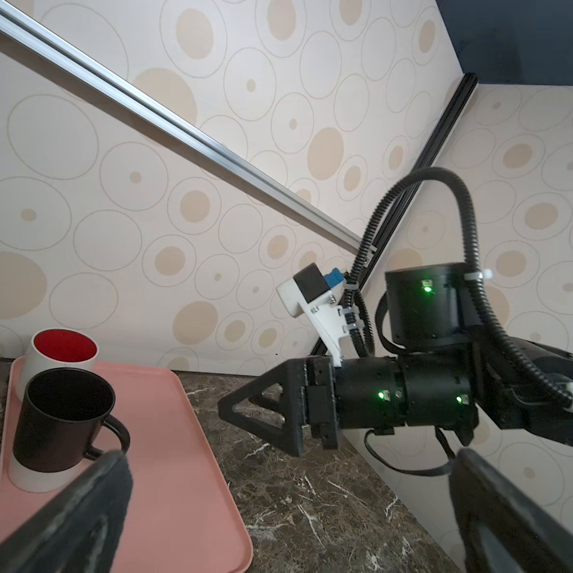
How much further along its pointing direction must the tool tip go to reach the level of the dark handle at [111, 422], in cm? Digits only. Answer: 21
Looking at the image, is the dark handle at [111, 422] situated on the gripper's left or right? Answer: left
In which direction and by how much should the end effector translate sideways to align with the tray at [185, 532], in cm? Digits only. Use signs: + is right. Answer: -13
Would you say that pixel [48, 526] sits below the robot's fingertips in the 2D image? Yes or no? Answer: Yes
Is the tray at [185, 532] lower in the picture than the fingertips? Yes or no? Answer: Yes
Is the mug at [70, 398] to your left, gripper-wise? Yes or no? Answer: Yes
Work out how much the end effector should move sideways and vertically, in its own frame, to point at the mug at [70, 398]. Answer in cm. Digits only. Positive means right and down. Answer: [-27, 21]
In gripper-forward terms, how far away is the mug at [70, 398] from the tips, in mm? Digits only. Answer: 241
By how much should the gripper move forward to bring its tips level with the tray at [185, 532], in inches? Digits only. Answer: 7
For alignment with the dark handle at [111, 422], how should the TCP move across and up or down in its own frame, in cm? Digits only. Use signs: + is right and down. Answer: [-20, 21]
